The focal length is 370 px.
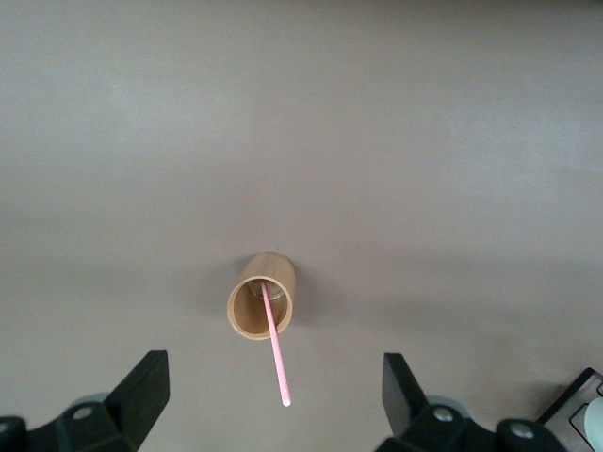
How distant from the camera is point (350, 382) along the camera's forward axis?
58.9 centimetres

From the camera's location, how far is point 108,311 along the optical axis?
1.874 ft

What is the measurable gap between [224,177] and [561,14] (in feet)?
1.680

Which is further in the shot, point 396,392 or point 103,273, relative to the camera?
point 103,273

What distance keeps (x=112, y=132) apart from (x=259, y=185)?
0.225 metres

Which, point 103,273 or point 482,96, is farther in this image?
point 103,273

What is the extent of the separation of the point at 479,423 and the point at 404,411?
610mm

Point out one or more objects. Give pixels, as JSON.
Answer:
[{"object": "chopstick", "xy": [276, 352]}, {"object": "tan cup", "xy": [261, 310]}]

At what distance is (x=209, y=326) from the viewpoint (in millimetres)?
574

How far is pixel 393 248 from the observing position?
0.549m

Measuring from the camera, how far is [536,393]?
0.591 metres

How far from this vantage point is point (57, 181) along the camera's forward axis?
0.535 metres

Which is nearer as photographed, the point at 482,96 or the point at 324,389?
the point at 482,96

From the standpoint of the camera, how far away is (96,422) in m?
0.102

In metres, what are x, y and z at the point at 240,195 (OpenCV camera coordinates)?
(-0.093, -0.047, 0.537)

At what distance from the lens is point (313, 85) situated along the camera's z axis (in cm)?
50.8

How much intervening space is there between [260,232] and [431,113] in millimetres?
300

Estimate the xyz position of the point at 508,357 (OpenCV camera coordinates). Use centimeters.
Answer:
(32.8, 20.9, 58.0)
